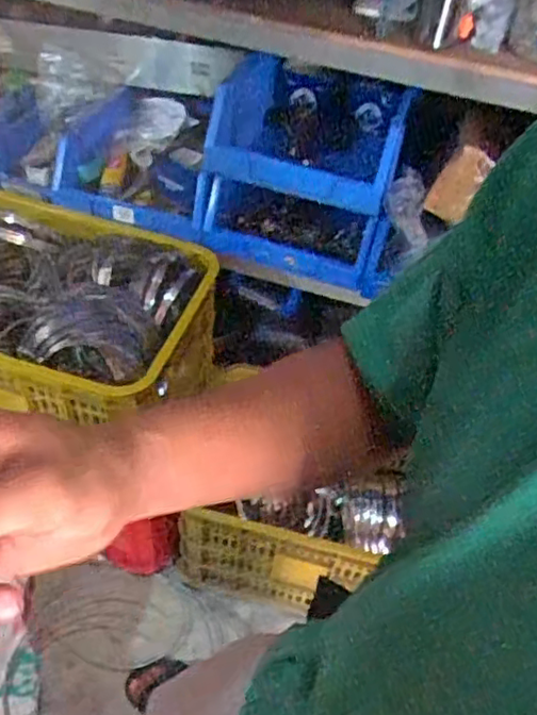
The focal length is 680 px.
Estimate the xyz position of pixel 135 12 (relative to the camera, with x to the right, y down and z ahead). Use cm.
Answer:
(-21.7, -56.6, 109.4)

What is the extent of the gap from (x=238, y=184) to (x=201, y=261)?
15.2 cm

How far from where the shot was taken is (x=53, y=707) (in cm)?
127.2

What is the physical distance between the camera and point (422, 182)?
3.724 feet

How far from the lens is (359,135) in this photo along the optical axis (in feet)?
4.322

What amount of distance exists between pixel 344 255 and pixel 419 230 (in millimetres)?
180

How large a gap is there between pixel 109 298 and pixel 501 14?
736mm

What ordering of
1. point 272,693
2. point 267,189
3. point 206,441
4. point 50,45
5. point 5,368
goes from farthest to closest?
point 50,45 > point 267,189 > point 5,368 > point 272,693 > point 206,441

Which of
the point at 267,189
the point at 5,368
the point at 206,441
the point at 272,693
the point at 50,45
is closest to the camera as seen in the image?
the point at 206,441

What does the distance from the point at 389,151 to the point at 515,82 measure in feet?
0.704

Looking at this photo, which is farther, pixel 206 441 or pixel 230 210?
pixel 230 210

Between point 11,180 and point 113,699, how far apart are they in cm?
104.3

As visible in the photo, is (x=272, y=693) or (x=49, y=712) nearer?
(x=272, y=693)

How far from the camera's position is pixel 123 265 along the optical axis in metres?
1.171

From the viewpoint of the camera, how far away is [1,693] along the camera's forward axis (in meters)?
1.239

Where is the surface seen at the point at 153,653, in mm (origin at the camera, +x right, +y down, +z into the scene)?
(-230, 594, 1382)

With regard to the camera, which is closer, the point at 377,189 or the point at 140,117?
the point at 377,189

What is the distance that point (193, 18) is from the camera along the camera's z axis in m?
1.127

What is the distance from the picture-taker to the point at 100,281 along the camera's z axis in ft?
3.754

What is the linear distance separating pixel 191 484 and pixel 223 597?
1189 mm

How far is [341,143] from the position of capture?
1306mm

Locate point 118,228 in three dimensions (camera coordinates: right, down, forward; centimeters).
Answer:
(-28.5, -24.6, 128.4)

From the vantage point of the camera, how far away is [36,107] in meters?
1.351
